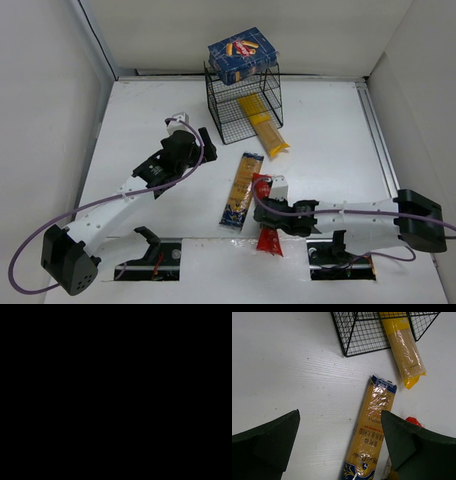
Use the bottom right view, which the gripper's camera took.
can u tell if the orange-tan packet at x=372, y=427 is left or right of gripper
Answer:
right
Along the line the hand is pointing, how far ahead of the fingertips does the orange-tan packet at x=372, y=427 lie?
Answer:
2.7 in
